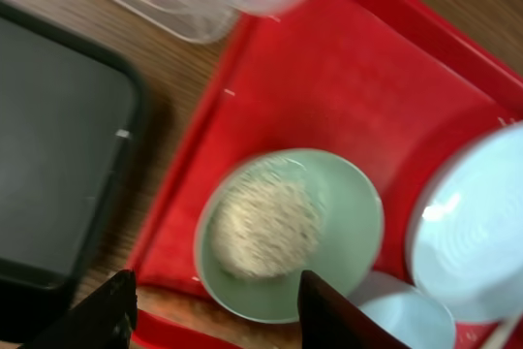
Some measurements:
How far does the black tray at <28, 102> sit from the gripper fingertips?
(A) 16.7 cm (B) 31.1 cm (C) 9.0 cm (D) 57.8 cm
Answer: A
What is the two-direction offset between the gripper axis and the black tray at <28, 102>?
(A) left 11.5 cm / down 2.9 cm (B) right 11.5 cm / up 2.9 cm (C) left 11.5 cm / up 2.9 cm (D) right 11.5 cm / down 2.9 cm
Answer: C
